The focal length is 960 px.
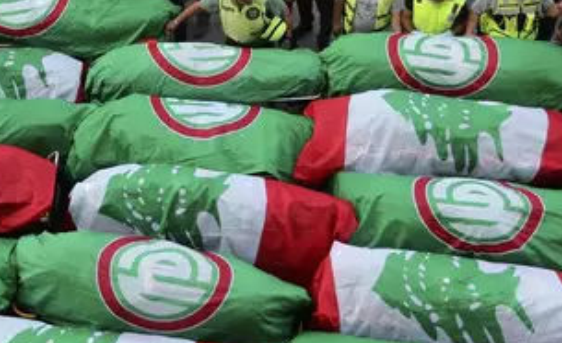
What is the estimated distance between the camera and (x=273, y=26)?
7.39m

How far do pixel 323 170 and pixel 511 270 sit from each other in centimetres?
135

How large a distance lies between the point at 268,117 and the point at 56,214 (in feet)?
5.12

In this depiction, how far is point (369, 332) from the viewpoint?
18.1 feet

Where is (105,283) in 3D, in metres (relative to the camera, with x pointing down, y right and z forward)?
(0.63, -0.99, 5.38)

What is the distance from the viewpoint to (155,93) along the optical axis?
6.78 metres

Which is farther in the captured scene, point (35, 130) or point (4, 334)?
point (35, 130)

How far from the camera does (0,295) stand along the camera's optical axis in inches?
218

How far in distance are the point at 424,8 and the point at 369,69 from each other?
29.0 inches

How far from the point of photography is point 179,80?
6.79m

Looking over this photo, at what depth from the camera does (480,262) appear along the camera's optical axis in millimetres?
5724

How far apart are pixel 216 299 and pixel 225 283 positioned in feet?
0.38

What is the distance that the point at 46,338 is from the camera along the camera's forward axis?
524 centimetres

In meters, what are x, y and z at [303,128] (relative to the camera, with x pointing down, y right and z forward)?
(-0.30, 0.15, 6.59)

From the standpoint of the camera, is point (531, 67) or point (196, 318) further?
point (531, 67)

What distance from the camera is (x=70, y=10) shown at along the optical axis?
7.39 metres

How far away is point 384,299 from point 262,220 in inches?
34.5

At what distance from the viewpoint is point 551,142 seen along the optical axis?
6.45m

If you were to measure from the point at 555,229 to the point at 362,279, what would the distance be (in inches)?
50.6

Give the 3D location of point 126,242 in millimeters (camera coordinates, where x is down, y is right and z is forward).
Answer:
(416, -908, 5584)

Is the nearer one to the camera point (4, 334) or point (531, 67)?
point (4, 334)
